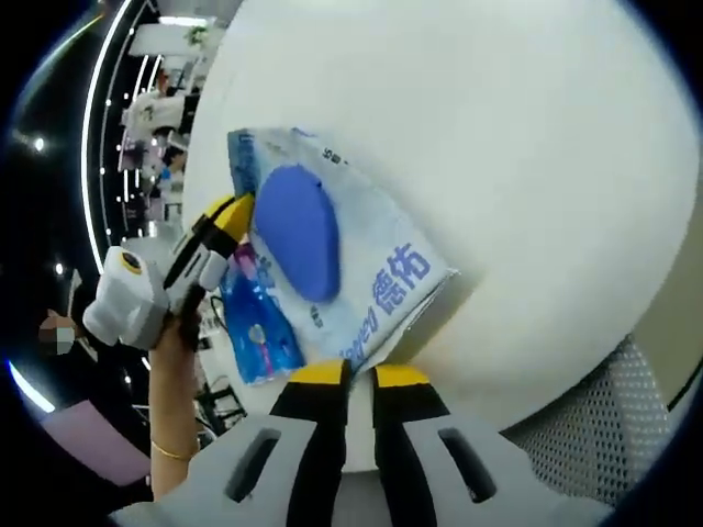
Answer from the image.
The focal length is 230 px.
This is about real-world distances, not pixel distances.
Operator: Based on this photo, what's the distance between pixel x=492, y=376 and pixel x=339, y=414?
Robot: ~6.4 centimetres.
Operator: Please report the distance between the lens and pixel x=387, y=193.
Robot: ~10.4 centimetres.
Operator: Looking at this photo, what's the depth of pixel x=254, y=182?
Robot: ~19.0 centimetres.
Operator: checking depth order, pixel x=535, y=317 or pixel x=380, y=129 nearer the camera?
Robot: Pixel x=535, y=317.
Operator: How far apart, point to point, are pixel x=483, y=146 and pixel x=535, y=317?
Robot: ~6.6 centimetres.
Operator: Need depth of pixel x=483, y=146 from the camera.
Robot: ~7.0 centimetres.
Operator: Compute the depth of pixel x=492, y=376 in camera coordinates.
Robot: ~7.7 centimetres.
